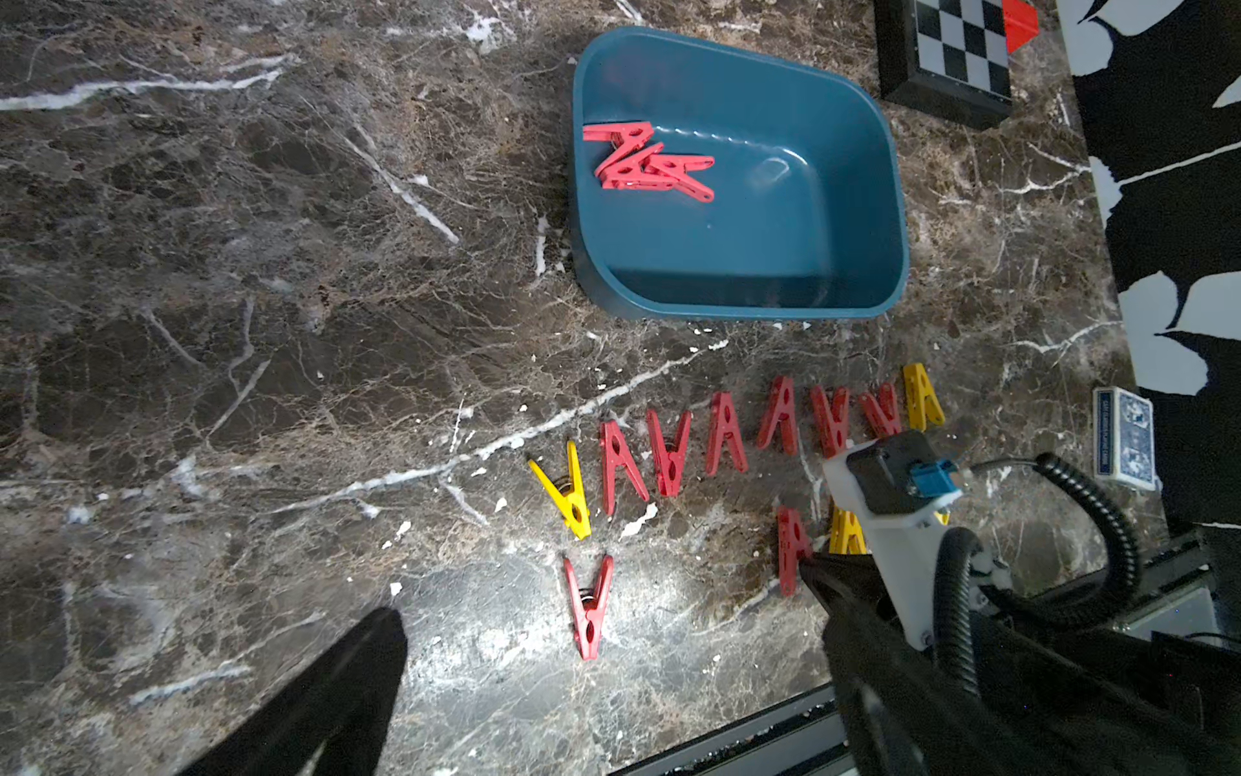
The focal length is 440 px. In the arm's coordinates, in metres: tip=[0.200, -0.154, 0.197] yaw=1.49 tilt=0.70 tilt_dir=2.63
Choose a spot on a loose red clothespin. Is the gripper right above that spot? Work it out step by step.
Loose red clothespin: at (592, 609)
Going straight down, the gripper lands at: (510, 511)
Gap right in the picture ≈ 0.050 m
Gap up in the picture ≈ -0.056 m
Picture right, in the arm's axes = (cos(yaw), sin(yaw)) = (cos(1.49), sin(1.49)) = (0.081, 0.997)
Picture up, in the arm's axes = (-sin(yaw), cos(yaw)) = (-0.997, 0.081)
Move = gap right * picture right + gap up * picture up = 0.050 * (0.081, 0.997) + (-0.056) * (-0.997, 0.081) = (0.060, 0.045) m
New position = tip + move = (0.200, -0.154) + (0.060, 0.045) = (0.260, -0.109) m
Distance to move = sqrt(0.060^2 + 0.045^2) = 0.075 m
Lined up (within 0.02 m)? 0.075 >= 0.02, so no
